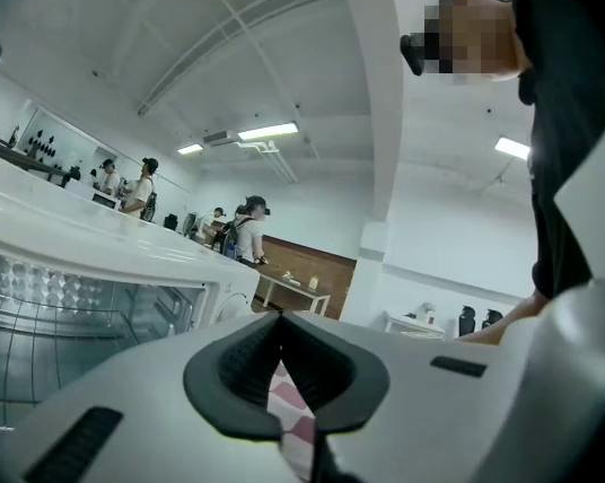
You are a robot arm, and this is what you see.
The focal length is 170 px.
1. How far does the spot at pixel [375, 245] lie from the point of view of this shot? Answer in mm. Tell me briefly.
The spot at pixel [375, 245] sits 2702 millimetres from the camera.
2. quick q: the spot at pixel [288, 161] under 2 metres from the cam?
no
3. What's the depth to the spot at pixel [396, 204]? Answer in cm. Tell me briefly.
In camera coordinates, the spot at pixel [396, 204] has a depth of 284.3 centimetres.
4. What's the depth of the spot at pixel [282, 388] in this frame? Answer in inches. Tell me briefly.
The camera is separated from the spot at pixel [282, 388] by 13.7 inches.
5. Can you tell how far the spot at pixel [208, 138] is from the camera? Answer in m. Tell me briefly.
The camera sees the spot at pixel [208, 138] at a depth of 2.851 metres.
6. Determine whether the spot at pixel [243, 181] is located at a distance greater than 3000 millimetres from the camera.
yes
